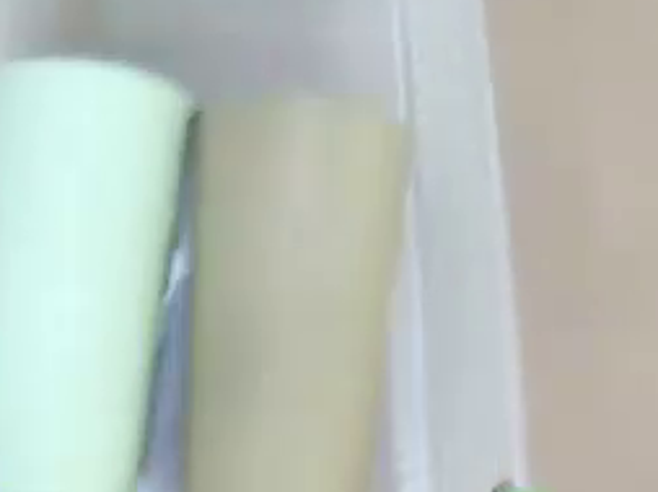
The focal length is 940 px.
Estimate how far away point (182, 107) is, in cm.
34.3
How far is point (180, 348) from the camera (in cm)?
37.8
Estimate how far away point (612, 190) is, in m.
0.442
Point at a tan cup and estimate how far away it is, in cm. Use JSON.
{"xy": [299, 174], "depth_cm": 31.8}
